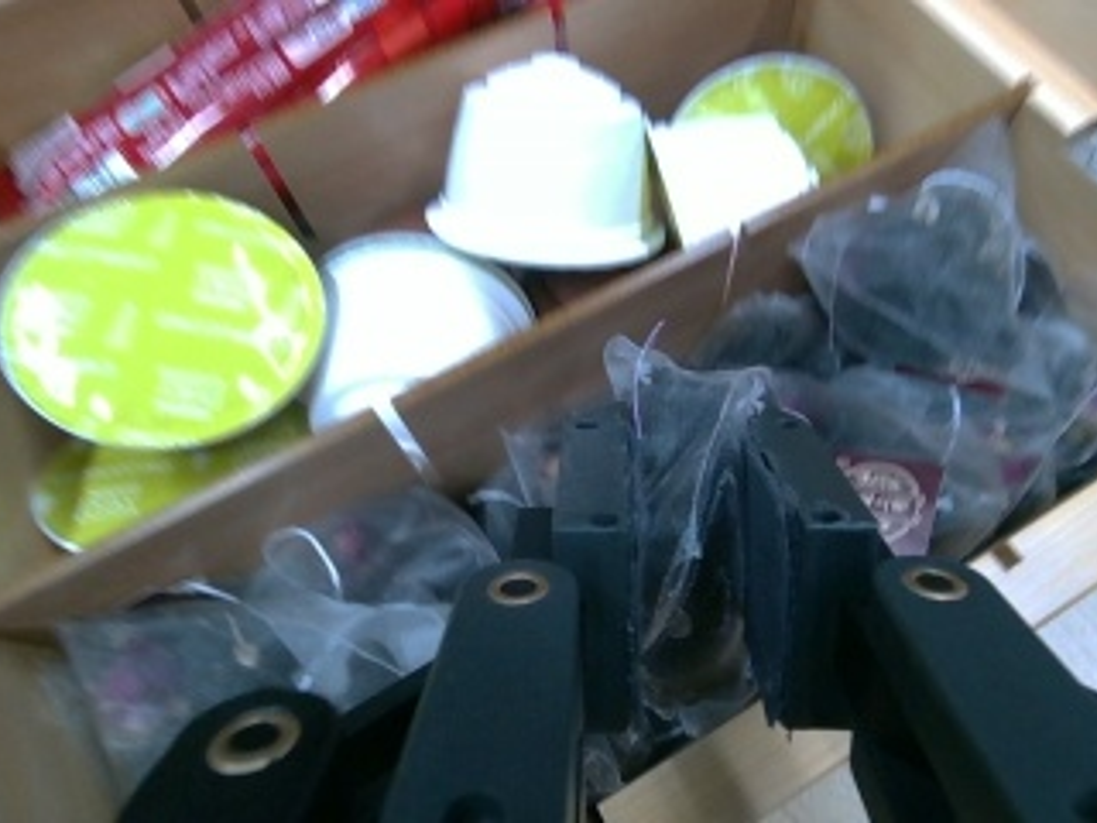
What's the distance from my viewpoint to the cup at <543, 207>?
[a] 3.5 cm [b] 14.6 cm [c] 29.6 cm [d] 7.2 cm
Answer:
b
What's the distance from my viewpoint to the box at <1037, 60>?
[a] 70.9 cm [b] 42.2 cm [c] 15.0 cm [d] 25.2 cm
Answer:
c
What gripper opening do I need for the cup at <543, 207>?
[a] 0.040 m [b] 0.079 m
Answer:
a
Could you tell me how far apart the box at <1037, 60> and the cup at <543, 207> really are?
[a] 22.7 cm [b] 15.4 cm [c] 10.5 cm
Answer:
c
